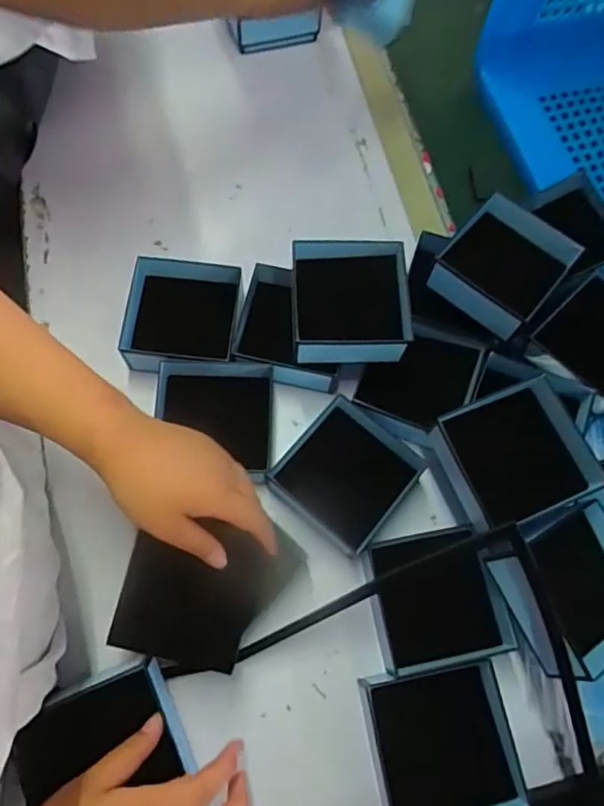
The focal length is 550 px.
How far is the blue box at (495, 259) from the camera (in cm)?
50.9
